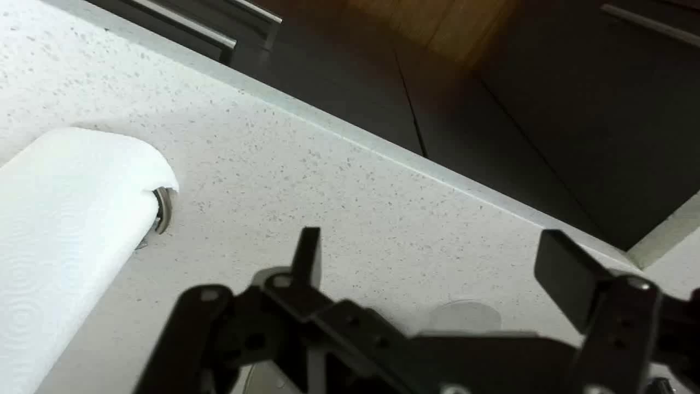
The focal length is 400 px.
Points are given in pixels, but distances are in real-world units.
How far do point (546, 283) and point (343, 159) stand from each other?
25.4 centimetres

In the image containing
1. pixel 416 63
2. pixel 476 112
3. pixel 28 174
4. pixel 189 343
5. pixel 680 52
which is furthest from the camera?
pixel 416 63

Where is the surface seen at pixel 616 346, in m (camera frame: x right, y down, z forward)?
(0.054, 0.030, 0.083)

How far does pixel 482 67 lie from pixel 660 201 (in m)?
0.792

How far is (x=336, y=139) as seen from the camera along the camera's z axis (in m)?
0.370

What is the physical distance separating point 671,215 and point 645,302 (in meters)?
0.468

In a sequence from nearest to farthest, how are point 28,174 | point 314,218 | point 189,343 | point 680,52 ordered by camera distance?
1. point 189,343
2. point 28,174
3. point 314,218
4. point 680,52

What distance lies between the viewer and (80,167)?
33.4 centimetres

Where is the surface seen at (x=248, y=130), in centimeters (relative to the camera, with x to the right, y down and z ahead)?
(-9.6, -6.2, 36.5)

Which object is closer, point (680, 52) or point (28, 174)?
point (28, 174)

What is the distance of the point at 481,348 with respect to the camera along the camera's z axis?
3.56 inches

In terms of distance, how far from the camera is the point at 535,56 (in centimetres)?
92.7

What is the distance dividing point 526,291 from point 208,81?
1.342 feet

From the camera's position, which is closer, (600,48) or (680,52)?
(680,52)

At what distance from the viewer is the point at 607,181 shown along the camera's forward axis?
0.581 meters

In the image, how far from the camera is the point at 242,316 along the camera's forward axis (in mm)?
109

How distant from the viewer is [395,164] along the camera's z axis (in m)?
0.384

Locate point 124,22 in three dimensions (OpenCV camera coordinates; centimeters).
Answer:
(-18.9, -14.6, 33.1)

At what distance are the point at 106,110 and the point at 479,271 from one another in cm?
40.8

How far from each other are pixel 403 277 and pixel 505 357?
1.252ft

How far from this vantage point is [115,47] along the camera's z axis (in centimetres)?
32.2

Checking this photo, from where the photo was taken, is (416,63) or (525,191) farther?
(416,63)

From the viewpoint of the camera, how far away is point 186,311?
9.9 centimetres
